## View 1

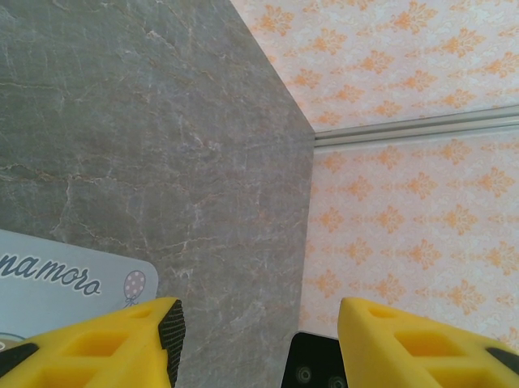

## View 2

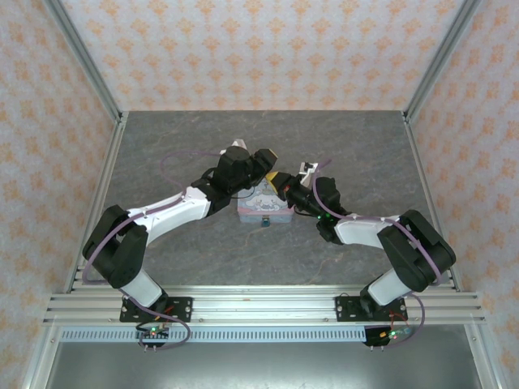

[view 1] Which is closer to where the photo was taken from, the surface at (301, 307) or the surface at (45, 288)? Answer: The surface at (45, 288).
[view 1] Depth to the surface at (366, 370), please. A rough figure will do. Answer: 3 inches.
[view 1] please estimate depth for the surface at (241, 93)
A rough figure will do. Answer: 18 inches.
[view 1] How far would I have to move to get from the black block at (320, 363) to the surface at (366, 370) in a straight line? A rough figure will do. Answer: 4 inches.
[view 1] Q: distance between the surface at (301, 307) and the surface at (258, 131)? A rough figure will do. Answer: 16 inches.
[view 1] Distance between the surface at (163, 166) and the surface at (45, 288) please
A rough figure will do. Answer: 7 inches.
